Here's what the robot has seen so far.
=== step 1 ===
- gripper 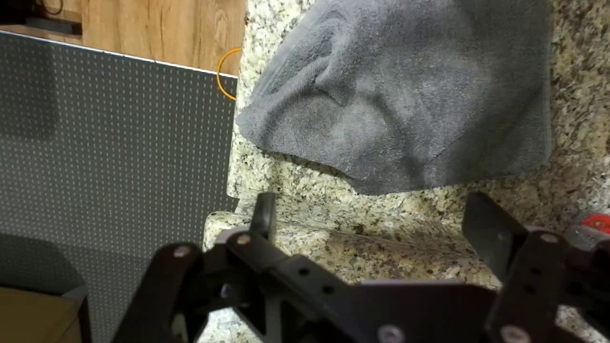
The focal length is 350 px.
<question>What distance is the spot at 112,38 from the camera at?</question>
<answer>125.2 centimetres</answer>
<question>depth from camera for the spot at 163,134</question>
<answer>139.0 centimetres</answer>
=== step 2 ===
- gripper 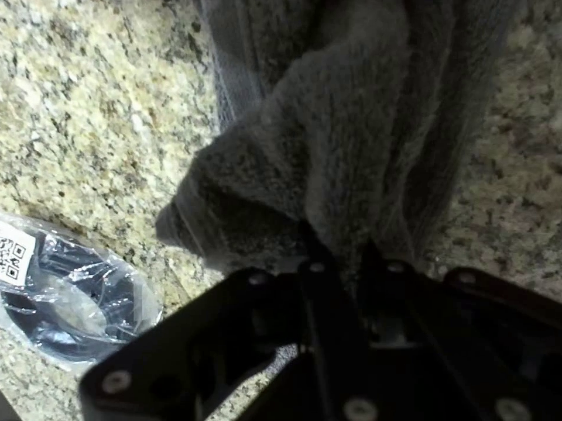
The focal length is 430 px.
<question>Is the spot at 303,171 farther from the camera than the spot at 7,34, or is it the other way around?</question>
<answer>the spot at 7,34</answer>
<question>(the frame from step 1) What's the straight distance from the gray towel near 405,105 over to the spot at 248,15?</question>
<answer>22.2 centimetres</answer>
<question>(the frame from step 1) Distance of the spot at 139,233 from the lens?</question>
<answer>158.6 centimetres</answer>
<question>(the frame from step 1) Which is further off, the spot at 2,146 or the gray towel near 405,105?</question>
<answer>the spot at 2,146</answer>
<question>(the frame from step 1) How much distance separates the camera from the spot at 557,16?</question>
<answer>41.7 centimetres</answer>
